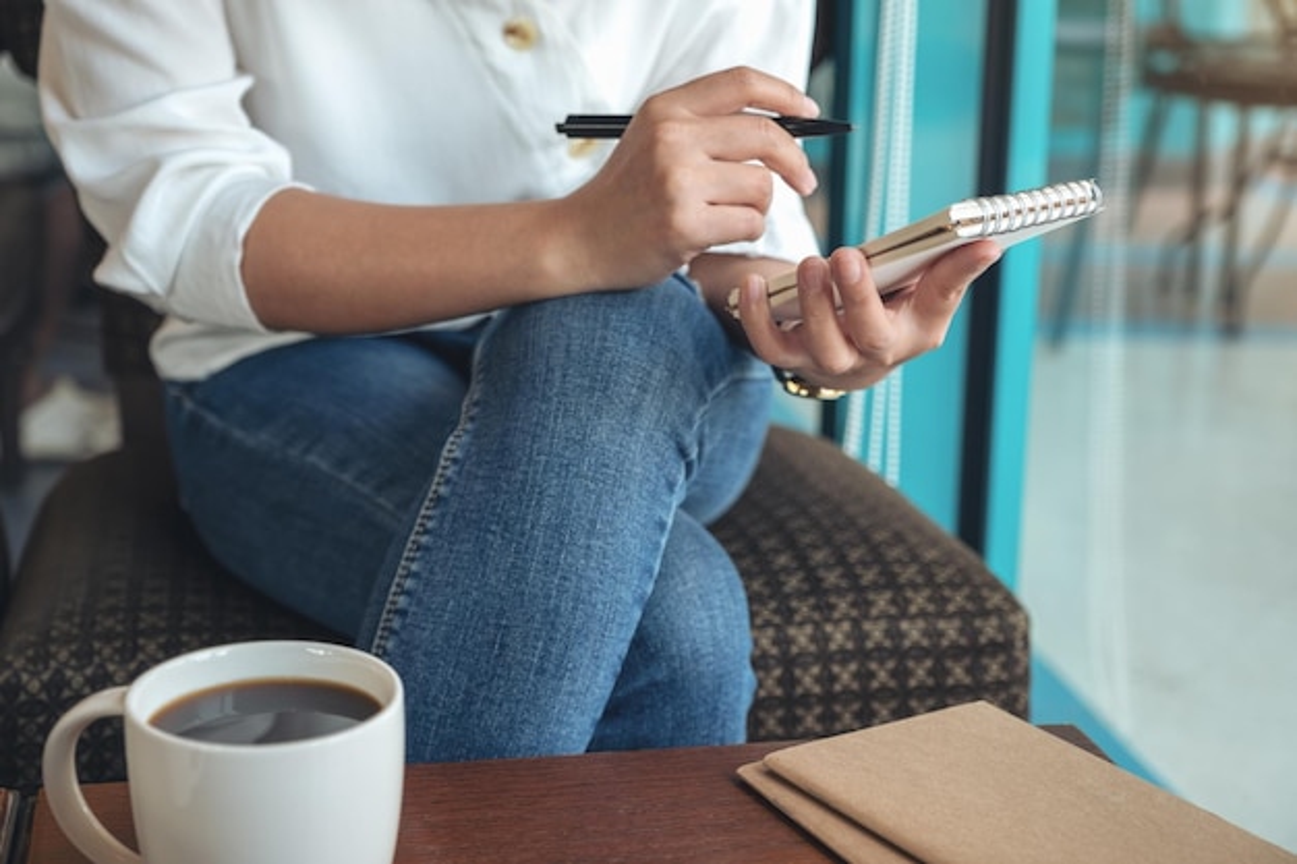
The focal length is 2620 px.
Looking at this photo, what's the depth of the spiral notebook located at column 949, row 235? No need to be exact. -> Its depth is about 103 centimetres.
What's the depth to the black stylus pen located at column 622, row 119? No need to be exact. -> Around 125 centimetres.
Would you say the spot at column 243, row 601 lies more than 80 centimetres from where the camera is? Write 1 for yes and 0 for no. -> 1
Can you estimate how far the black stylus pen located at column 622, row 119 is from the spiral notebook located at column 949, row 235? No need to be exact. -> Just about 26 centimetres.
